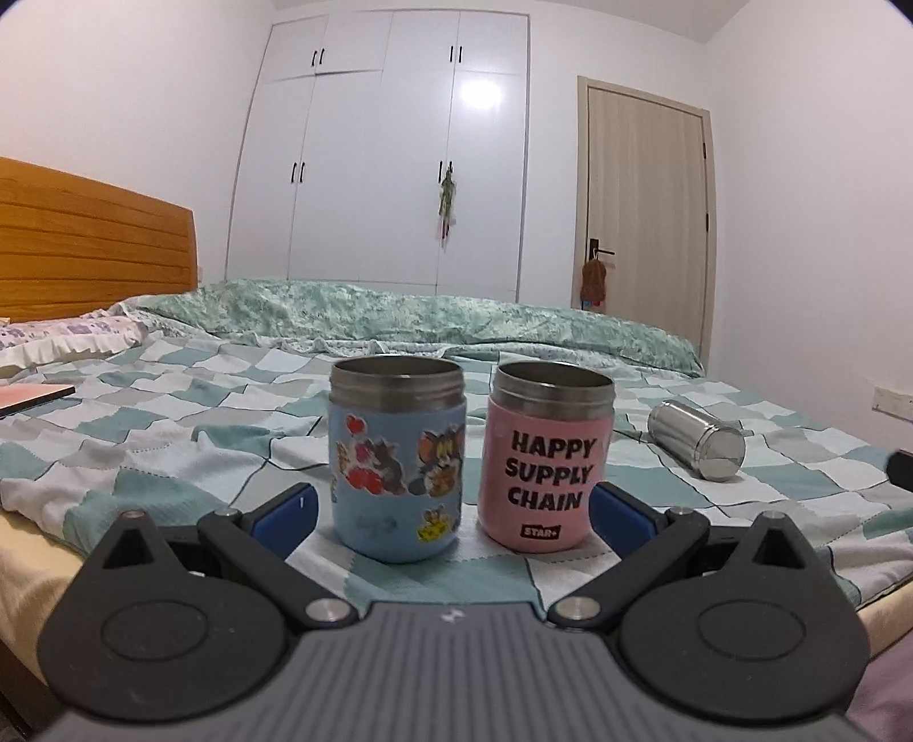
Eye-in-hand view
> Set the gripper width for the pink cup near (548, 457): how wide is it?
Somewhere near 3.0 inches.
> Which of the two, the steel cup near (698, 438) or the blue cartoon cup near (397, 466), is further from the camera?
It would be the steel cup.
